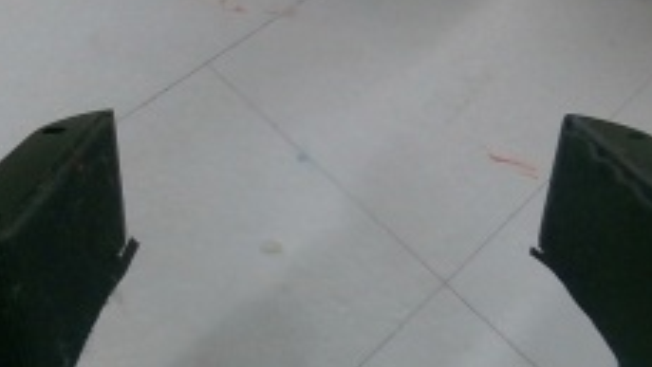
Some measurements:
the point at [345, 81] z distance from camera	18.2 cm
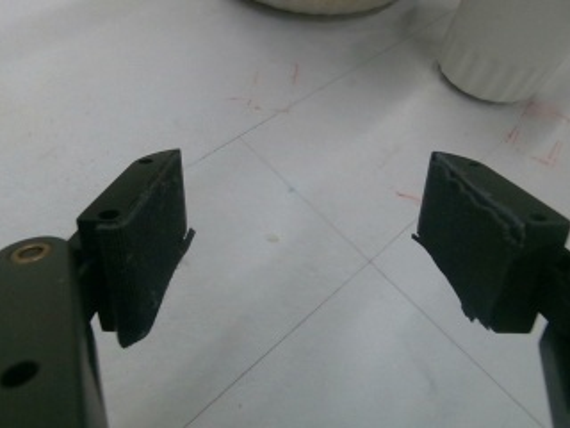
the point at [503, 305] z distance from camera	8.3 cm
